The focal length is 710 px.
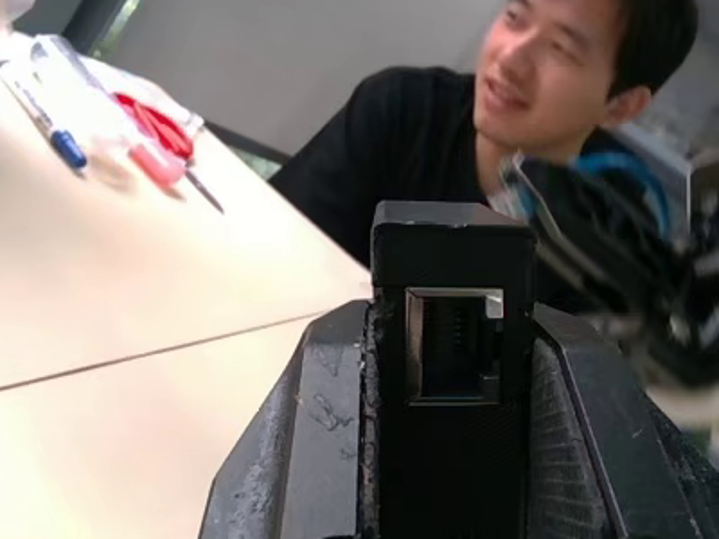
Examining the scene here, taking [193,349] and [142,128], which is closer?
[193,349]

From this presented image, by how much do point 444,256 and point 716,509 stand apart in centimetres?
4.1

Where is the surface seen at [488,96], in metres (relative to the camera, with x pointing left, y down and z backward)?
(-0.151, -0.204, -0.826)

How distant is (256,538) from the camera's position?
6.1 centimetres

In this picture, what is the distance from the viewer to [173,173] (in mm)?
549

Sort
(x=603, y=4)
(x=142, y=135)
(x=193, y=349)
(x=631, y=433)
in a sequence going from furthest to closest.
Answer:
(x=603, y=4), (x=142, y=135), (x=193, y=349), (x=631, y=433)

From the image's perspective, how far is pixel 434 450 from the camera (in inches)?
3.42

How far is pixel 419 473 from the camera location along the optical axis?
88 millimetres

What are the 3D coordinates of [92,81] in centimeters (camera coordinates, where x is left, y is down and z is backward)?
(18.6, -13.1, -49.5)

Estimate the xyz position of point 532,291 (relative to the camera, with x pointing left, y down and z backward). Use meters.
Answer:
(-0.022, 0.003, -0.088)

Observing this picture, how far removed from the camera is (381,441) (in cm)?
8.7

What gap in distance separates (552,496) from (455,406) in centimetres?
1.6

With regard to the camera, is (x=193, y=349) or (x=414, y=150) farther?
(x=414, y=150)

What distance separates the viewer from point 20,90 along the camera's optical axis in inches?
19.03

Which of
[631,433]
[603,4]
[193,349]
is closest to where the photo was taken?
[631,433]

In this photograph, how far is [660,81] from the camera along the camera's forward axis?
2.714 feet

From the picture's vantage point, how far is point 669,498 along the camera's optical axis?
6.1 cm

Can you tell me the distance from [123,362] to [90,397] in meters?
0.038

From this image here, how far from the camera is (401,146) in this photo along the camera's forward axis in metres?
0.875

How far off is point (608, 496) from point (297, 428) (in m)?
0.029

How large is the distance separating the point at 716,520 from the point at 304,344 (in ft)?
0.158

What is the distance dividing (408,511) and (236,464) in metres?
0.029
